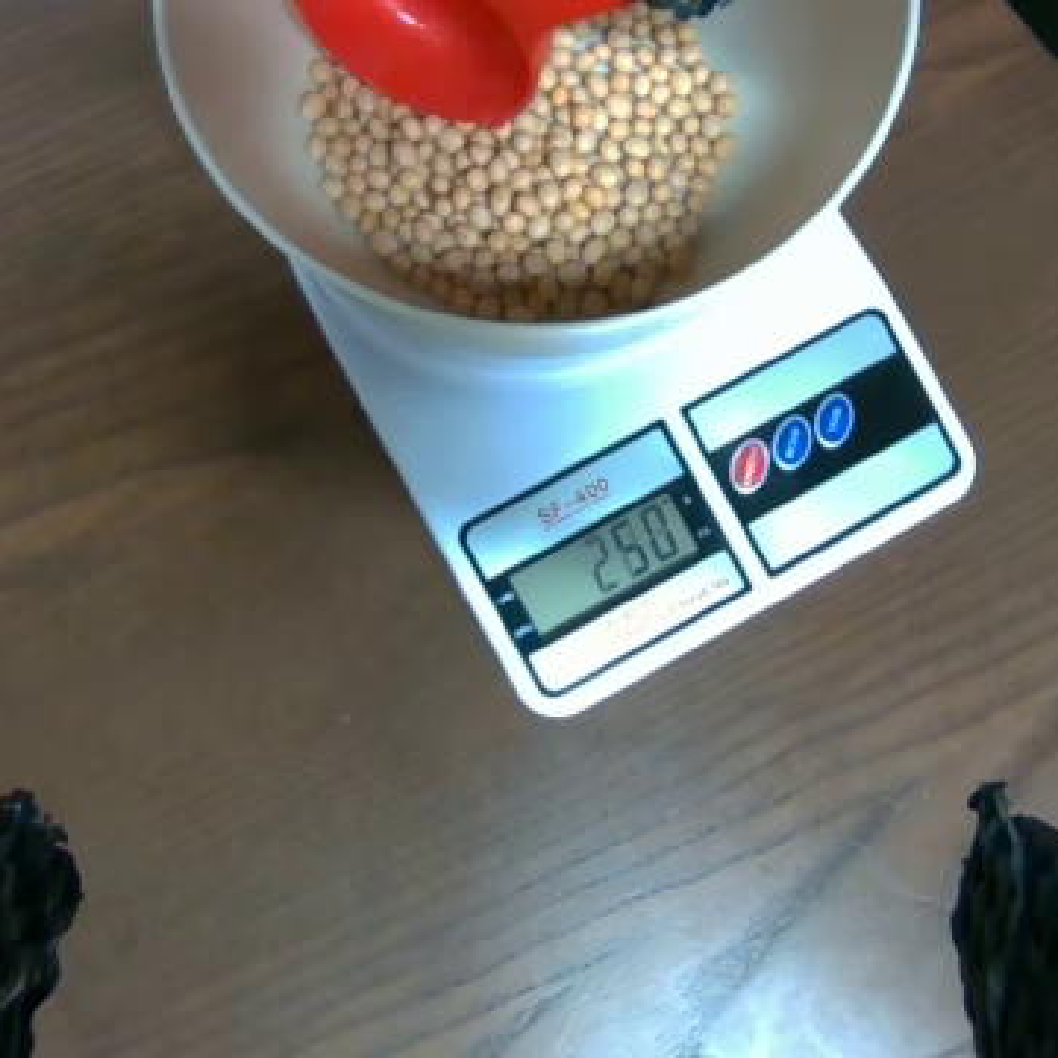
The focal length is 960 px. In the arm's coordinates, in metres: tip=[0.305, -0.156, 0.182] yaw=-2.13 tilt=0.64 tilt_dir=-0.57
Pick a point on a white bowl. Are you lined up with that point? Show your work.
White bowl: pixel (812, 57)
Going straight down, the gripper lands at: (514, 764)
Gap right in the picture ≈ 0.072 m
Gap up in the picture ≈ 0.175 m
Picture right, in the arm's axes = (cos(yaw), sin(yaw)) = (cos(-2.13), sin(-2.13)) = (-0.531, -0.848)
Picture up, in the arm's axes = (-sin(yaw), cos(yaw)) = (0.848, -0.531)
Move = gap right · picture right + gap up · picture up = 0.072 · (-0.531, -0.848) + 0.175 · (0.848, -0.531) = (0.110, -0.154) m
Goal = tip + move = (0.305, -0.156) + (0.110, -0.154) = (0.415, -0.310) m
Distance to move = √(0.110² + (-0.154)²) = 0.189 m
Lined up (within 0.02 m)? 0.189 ≥ 0.02, so no
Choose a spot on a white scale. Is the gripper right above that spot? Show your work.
White scale: pixel (648, 483)
Going straight down, the gripper lands at: (514, 764)
Gap right in the picture ≈ 0.037 m
Gap up in the picture ≈ 0.080 m
Picture right, in the arm's axes = (cos(yaw), sin(yaw)) = (cos(-2.13), sin(-2.13)) = (-0.531, -0.848)
Picture up, in the arm's axes = (-sin(yaw), cos(yaw)) = (0.848, -0.531)
Move = gap right · picture right + gap up · picture up = 0.037 · (-0.531, -0.848) + 0.080 · (0.848, -0.531) = (0.048, -0.074) m
Goal = tip + move = (0.305, -0.156) + (0.048, -0.074) = (0.353, -0.230) m
Distance to move = √(0.048² + (-0.074)²) = 0.088 m
Lined up (within 0.02 m)? 0.088 ≥ 0.02, so no
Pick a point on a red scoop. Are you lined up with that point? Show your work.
Red scoop: pixel (445, 54)
Going straight down, the gripper lands at: (514, 764)
Gap right in the picture ≈ -0.019 m
Gap up in the picture ≈ 0.172 m
Picture right, in the arm's axes = (cos(yaw), sin(yaw)) = (cos(-2.13), sin(-2.13)) = (-0.531, -0.848)
Picture up, in the arm's axes = (-sin(yaw), cos(yaw)) = (0.848, -0.531)
Move = gap right · picture right + gap up · picture up = -0.019 · (-0.531, -0.848) + 0.172 · (0.848, -0.531) = (0.156, -0.075) m
Goal = tip + move = (0.305, -0.156) + (0.156, -0.075) = (0.461, -0.231) m
Distance to move = √(0.156² + (-0.075)²) = 0.173 m
Lined up (within 0.02 m)? 0.173 ≥ 0.02, so no
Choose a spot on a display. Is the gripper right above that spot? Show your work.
Display: pixel (642, 545)
Going straight down, the gripper lands at: (514, 764)
Gap right in the picture ≈ 0.035 m
Gap up in the picture ≈ 0.062 m
Picture right, in the arm's axes = (cos(yaw), sin(yaw)) = (cos(-2.13), sin(-2.13)) = (-0.531, -0.848)
Picture up, in the arm's axes = (-sin(yaw), cos(yaw)) = (0.848, -0.531)
Move = gap right · picture right + gap up · picture up = 0.035 · (-0.531, -0.848) + 0.062 · (0.848, -0.531) = (0.034, -0.063) m
Goal = tip + move = (0.305, -0.156) + (0.034, -0.063) = (0.339, -0.219) m
Distance to move = √(0.034² + (-0.063)²) = 0.072 m
Lined up (within 0.02 m)? 0.072 ≥ 0.02, so no
